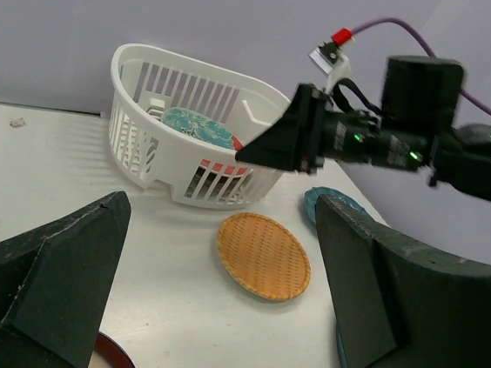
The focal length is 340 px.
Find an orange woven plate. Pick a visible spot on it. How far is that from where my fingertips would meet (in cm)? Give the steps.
Where the fingertips would meet: at (220, 201), depth: about 14.9 cm
Orange woven plate: at (263, 257), depth: about 59.5 cm
Forward = object depth - fingertip depth = 59.5 - 14.9 = 44.6 cm
Right of the fingertips: about 5.9 cm
Down from the fingertips: about 14.8 cm
Distance = sqrt(forward^2 + right^2 + down^2) = sqrt(44.6^2 + 5.9^2 + 14.8^2) = 47.4 cm
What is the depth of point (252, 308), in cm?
51.6
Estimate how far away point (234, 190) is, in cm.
61.0
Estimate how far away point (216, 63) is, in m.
0.791
